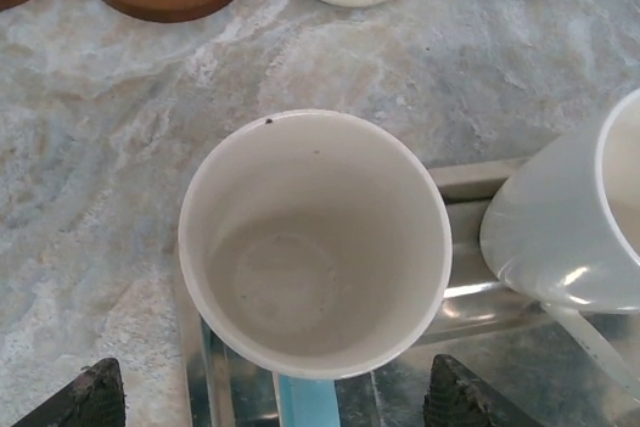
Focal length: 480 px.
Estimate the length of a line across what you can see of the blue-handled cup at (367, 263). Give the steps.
True size ≈ 7.6 cm
Endpoints: (225, 341), (447, 221)
Apparent size = √((447 - 225)² + (341 - 221)²) = 252 px
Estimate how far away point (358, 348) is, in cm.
15.7
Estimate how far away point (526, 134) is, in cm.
27.8
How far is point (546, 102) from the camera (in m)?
0.284
